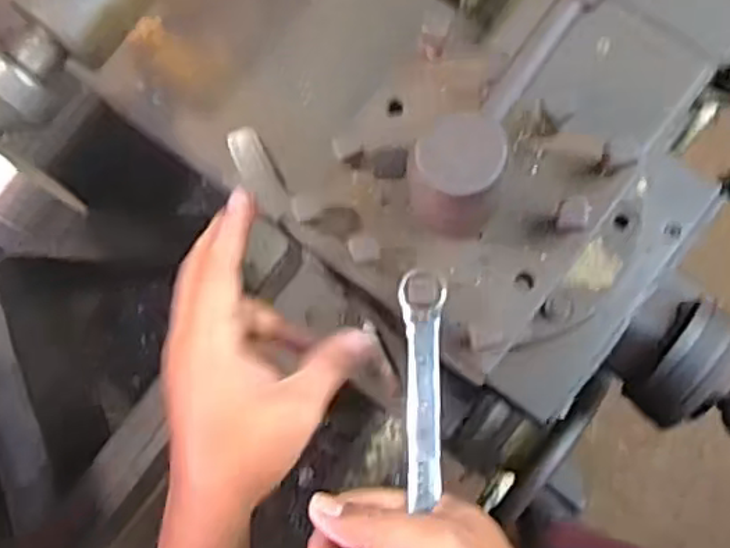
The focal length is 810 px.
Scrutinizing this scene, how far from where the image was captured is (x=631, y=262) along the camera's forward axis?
600mm

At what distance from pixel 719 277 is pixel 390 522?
1.35m

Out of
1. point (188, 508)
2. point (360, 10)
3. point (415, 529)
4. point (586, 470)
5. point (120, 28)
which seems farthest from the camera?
point (586, 470)

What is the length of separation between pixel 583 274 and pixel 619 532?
1.15 metres

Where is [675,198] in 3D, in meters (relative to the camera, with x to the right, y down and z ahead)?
(0.227, -0.054, 0.602)

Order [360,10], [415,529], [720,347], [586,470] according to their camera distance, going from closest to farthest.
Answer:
[415,529], [720,347], [360,10], [586,470]

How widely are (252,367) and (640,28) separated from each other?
360 mm

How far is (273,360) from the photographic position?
0.45 m

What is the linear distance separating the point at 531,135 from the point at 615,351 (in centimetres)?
25.1

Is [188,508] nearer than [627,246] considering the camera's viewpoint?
Yes

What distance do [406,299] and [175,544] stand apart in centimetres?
17.3

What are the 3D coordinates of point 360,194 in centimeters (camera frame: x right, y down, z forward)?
(-0.2, -4.2, 44.1)

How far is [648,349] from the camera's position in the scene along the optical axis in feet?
2.01

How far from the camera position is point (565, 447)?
68.3 centimetres

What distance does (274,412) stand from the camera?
40.5 cm

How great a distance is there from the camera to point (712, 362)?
584mm

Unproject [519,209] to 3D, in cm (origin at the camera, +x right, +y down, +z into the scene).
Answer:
(8.0, -3.3, 42.7)

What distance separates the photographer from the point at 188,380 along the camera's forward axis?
0.40 m

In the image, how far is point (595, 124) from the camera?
57.1 centimetres

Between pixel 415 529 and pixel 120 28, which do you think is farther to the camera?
pixel 120 28

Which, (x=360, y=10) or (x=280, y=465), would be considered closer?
(x=280, y=465)

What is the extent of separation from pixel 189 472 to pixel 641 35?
16.28 inches

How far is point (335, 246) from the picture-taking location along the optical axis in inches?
17.15
